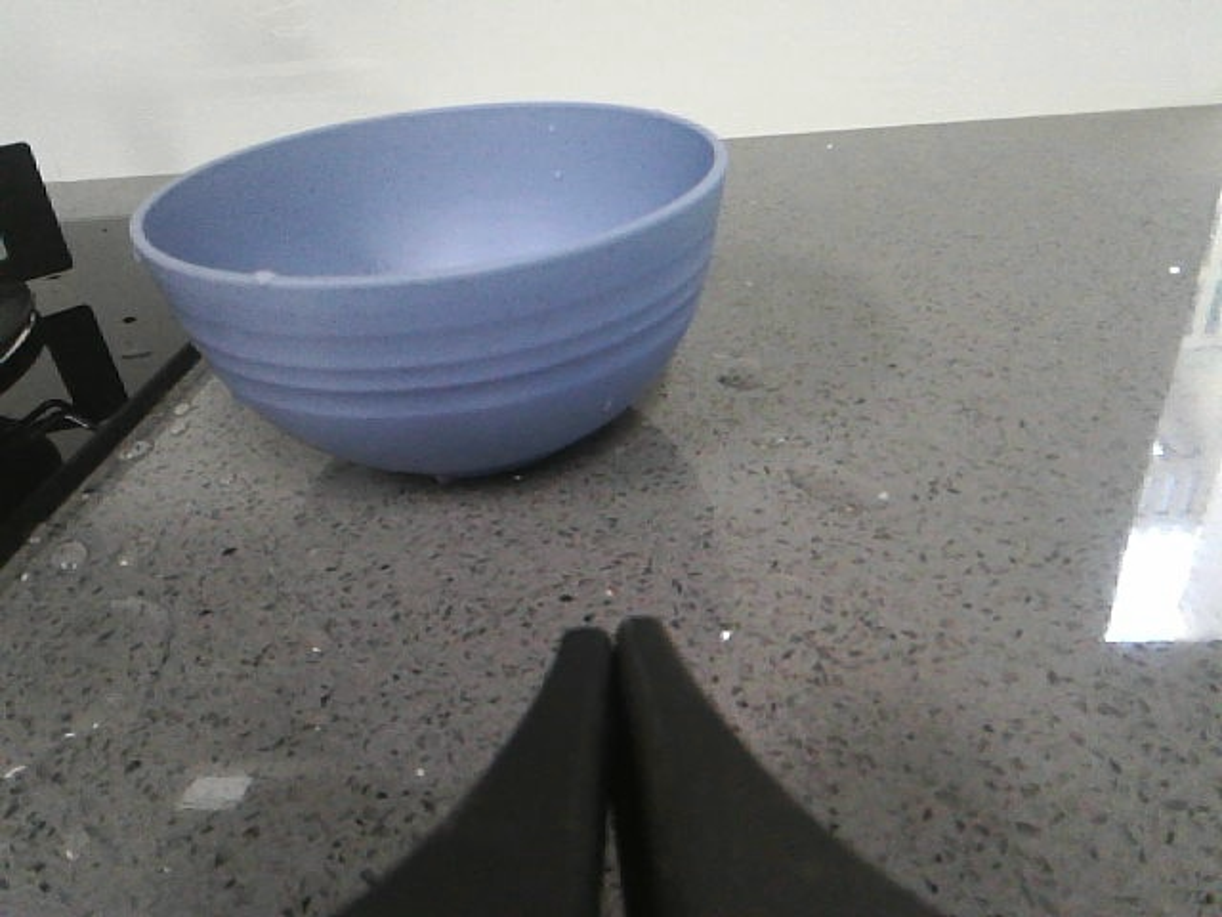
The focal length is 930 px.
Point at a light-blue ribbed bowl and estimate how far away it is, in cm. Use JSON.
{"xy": [442, 287], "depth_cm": 17.8}
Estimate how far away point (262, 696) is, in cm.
19.0
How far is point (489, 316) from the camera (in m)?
0.184
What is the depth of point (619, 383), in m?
0.224
